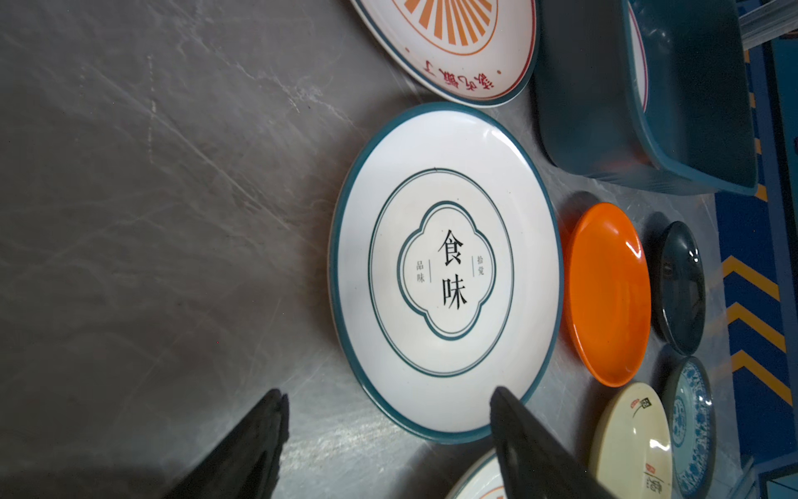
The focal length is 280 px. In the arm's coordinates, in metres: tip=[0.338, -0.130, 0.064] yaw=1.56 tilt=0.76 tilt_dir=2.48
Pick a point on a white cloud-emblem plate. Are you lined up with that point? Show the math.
White cloud-emblem plate: pixel (445, 267)
Going straight down, the gripper lands at: (334, 365)
Error right in the picture ≈ 0.071 m
Error up in the picture ≈ 0.047 m
Picture right, in the arm's axes = (cos(yaw), sin(yaw)) = (cos(1.56), sin(1.56)) = (0.011, 1.000)
Picture up, in the arm's axes = (-sin(yaw), cos(yaw)) = (-1.000, 0.011)
Move = error right × picture right + error up × picture up = 0.071 × (0.011, 1.000) + 0.047 × (-1.000, 0.011) = (-0.046, 0.072) m
Target = tip + move = (0.338, -0.130) + (-0.046, 0.072) = (0.292, -0.058) m
Distance to move = √((-0.046)² + 0.072²) = 0.085 m
Lined up (within 0.02 m)? 0.085 ≥ 0.02, so no
